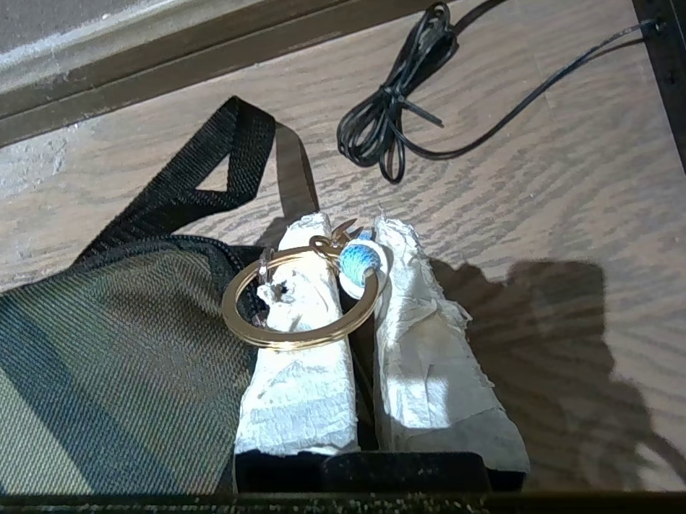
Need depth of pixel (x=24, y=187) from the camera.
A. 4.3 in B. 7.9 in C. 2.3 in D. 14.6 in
D
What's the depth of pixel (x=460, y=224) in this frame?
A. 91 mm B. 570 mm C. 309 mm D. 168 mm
C
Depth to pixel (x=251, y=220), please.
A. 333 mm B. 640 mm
A
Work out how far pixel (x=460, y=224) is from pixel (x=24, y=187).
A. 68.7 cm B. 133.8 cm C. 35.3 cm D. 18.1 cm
C
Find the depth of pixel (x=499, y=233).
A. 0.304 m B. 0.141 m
A
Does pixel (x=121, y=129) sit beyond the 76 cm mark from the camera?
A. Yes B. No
B
